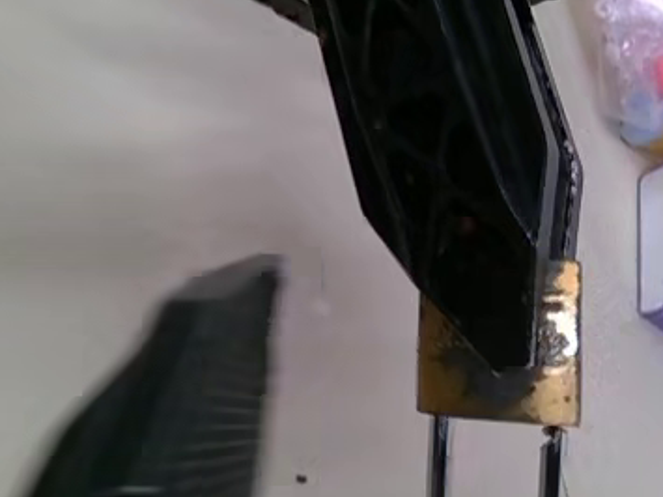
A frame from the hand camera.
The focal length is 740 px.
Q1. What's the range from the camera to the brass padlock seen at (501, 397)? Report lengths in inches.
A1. Relative to the camera, the brass padlock seen at (501, 397) sits at a depth of 4.2 in.

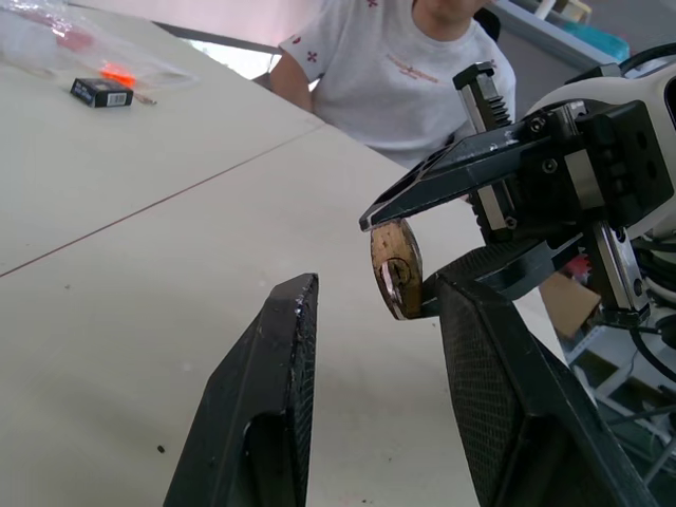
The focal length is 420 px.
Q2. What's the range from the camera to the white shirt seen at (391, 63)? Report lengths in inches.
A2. Relative to the camera, the white shirt seen at (391, 63) sits at a depth of 31.8 in.

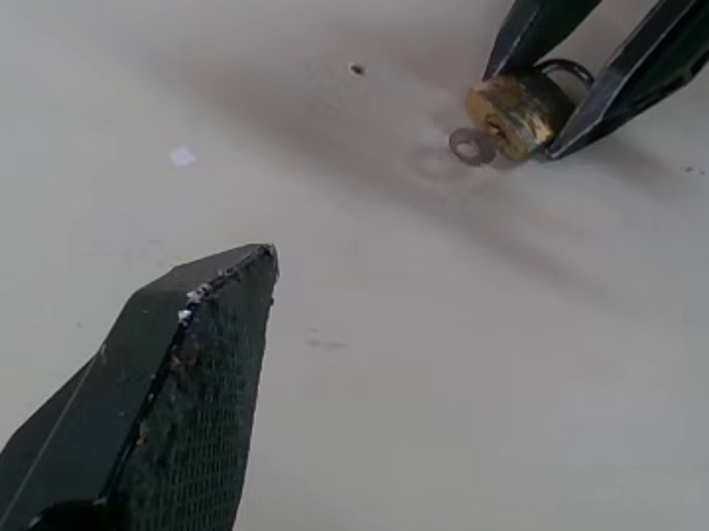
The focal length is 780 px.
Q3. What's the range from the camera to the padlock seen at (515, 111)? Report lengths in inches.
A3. Relative to the camera, the padlock seen at (515, 111) sits at a depth of 7.6 in.

